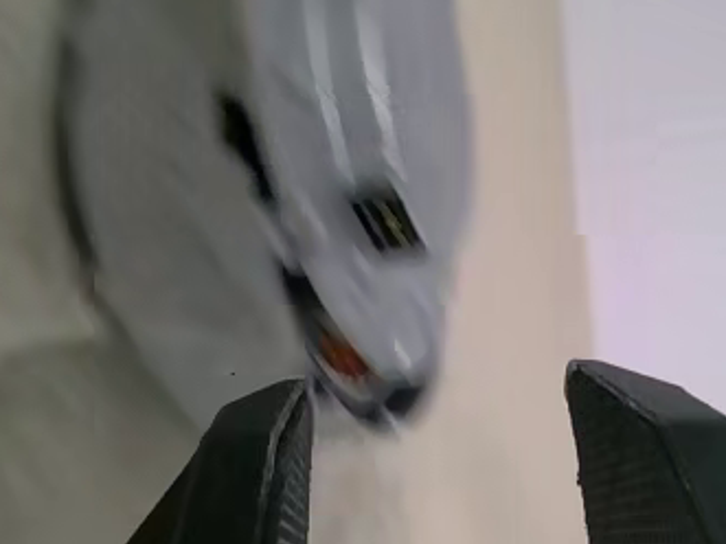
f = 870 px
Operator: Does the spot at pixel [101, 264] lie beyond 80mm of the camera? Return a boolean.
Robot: True
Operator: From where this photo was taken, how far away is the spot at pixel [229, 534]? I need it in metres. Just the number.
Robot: 0.07
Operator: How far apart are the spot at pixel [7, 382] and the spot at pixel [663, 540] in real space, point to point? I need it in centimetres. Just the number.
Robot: 8
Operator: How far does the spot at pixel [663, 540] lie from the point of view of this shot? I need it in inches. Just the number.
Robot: 3
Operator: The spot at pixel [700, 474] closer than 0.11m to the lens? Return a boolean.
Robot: True
